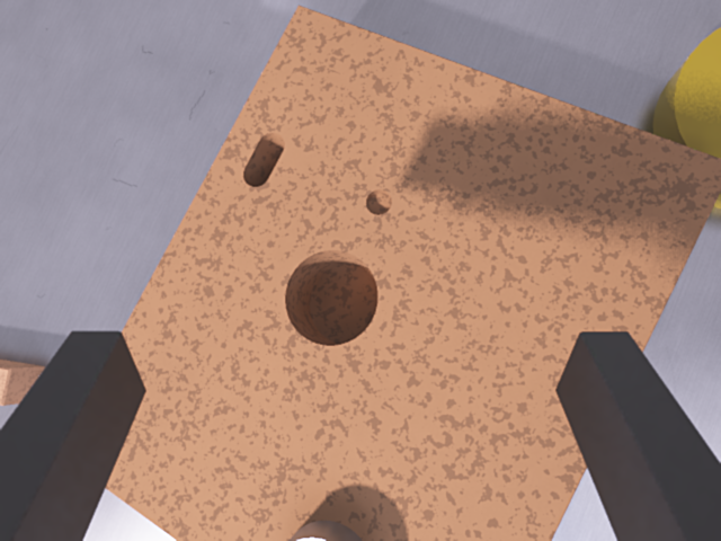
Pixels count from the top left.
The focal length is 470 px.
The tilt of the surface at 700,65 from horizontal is 0 degrees.
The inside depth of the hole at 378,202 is 0.4cm.
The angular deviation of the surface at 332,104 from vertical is 90 degrees.
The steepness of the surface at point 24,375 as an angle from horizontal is 90 degrees.
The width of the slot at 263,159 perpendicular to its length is 1.1cm.
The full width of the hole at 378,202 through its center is 0.9cm.
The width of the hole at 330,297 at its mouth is 3.4cm.
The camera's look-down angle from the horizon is 76 degrees.
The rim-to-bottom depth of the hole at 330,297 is 3.0cm.
